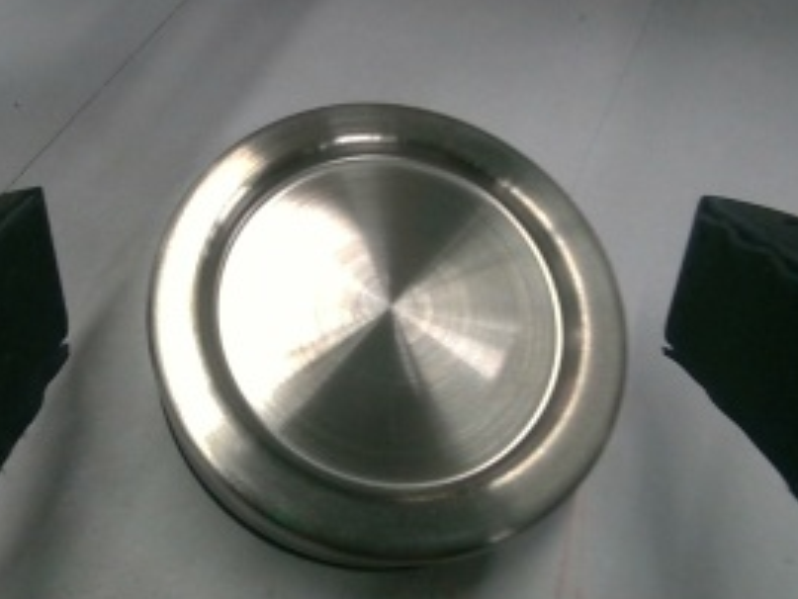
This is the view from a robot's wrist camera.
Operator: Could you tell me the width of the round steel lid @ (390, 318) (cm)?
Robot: My estimate is 7.0 cm.
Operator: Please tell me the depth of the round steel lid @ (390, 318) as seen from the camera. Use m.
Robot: It's 0.096 m away.
